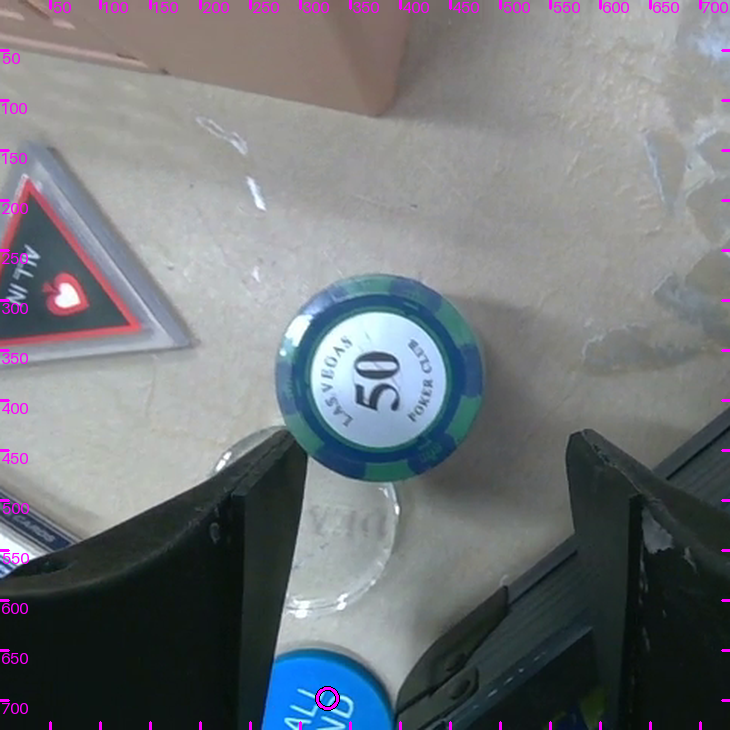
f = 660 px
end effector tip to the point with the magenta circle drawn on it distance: 10 cm
